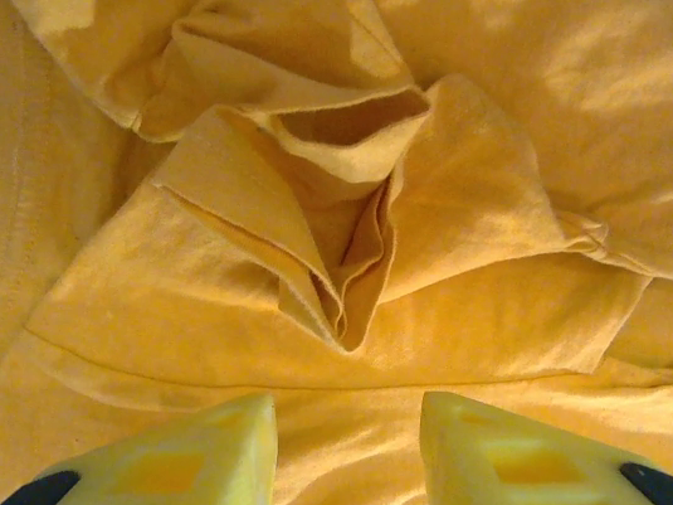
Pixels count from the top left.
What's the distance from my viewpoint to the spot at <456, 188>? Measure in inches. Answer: 6.3in.
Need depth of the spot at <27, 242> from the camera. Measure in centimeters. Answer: 16.7cm.
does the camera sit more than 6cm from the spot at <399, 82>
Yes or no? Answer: Yes.
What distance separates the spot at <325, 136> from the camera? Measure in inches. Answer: 5.2in.
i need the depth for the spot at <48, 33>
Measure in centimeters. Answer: 13.5cm.
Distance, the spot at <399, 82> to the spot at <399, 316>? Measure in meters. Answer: 0.082m.
